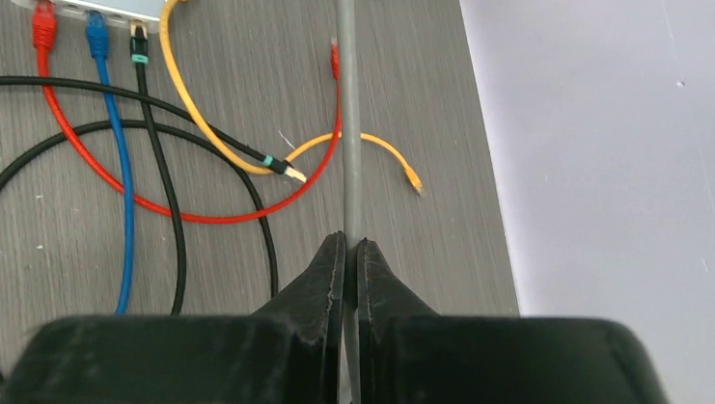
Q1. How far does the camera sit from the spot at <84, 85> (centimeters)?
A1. 29.5 cm

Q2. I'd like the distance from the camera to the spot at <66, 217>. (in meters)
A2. 0.294 m

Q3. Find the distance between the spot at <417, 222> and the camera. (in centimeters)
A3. 50.0 cm

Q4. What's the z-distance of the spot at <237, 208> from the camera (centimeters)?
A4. 37.1 cm

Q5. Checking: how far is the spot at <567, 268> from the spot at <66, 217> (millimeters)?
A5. 557 mm

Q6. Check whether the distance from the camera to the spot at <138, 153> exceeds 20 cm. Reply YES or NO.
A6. YES

